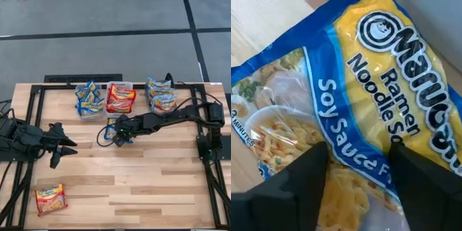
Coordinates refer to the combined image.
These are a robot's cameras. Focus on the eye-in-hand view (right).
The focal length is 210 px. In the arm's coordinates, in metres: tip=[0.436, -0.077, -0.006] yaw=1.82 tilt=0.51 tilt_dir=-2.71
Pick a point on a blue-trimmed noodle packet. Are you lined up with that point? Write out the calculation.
Blue-trimmed noodle packet: pixel (350, 122)
Spot straight below the gripper: (359, 151)
Gap right in the picture ≈ -0.004 m
Gap up in the picture ≈ 0.013 m
Picture right, in the arm's axes = (cos(yaw), sin(yaw)) = (cos(1.82), sin(1.82)) = (-0.247, 0.969)
Picture up, in the arm's axes = (-sin(yaw), cos(yaw)) = (-0.969, -0.247)
Move = gap right × picture right + gap up × picture up = -0.004 × (-0.247, 0.969) + 0.013 × (-0.969, -0.247) = (-0.012, -0.007) m
Goal = tip + move = (0.436, -0.077) + (-0.012, -0.007) = (0.424, -0.084) m
Length of the move = √((-0.012)² + (-0.007)²) = 0.014 m
Lined up (within 0.02 m)? 0.014 < 0.02, so yes
